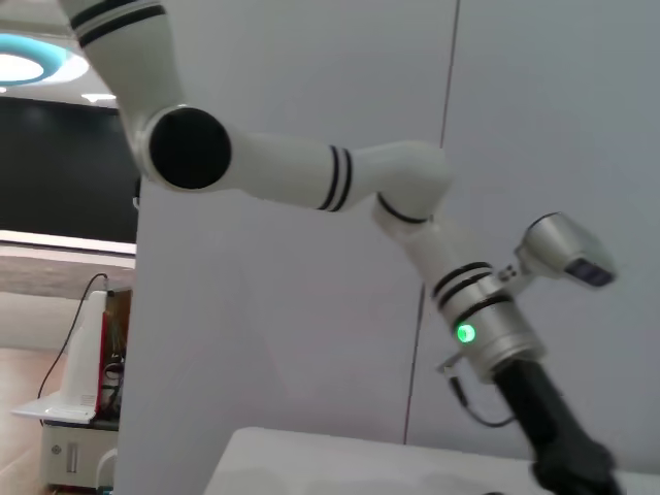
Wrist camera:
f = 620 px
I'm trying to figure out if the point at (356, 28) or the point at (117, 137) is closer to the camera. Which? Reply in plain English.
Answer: The point at (356, 28) is in front.
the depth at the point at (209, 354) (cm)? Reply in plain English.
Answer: 80.0cm or so.
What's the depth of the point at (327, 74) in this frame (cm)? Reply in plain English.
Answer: Around 77.3cm.
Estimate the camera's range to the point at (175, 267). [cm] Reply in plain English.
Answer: 79.5cm or so.
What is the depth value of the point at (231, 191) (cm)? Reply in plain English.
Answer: Roughly 78.5cm.
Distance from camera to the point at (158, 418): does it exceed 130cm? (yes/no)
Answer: no
